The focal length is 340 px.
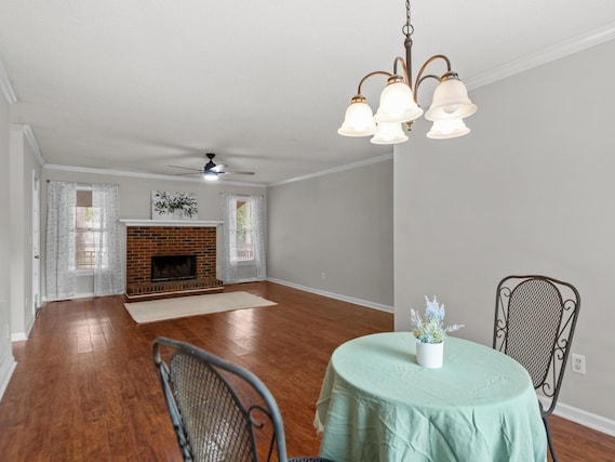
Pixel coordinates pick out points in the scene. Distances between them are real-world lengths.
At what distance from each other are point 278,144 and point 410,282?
8.73ft

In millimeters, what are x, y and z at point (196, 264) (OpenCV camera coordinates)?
(-2475, 747, 7700)

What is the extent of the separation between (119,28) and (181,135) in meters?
2.28

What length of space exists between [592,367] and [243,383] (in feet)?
8.27

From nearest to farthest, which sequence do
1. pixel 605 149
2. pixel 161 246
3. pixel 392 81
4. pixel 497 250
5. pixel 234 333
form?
1. pixel 392 81
2. pixel 605 149
3. pixel 497 250
4. pixel 234 333
5. pixel 161 246

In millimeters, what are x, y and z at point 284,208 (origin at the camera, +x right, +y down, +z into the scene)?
(-522, -531, 7982)

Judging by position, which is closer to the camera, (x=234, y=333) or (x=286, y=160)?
(x=234, y=333)

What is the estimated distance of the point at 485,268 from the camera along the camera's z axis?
2.63 metres

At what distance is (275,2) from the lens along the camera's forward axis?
1.82 meters

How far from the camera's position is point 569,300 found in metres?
2.04

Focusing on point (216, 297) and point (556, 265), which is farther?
point (216, 297)

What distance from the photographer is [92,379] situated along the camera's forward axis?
2.98 metres

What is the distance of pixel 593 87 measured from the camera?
2.10m

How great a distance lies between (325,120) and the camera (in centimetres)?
370

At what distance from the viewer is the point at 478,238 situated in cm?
268

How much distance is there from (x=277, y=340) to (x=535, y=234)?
2.82m

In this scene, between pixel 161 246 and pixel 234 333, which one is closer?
pixel 234 333

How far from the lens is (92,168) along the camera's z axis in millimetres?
6518

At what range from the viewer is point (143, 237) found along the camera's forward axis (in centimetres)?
706

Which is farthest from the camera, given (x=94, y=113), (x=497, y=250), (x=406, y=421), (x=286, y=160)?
(x=286, y=160)

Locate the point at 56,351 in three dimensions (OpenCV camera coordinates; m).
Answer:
(-2.63, 1.26, 3.68)

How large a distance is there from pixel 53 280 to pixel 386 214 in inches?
233

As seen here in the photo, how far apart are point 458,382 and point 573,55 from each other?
229cm
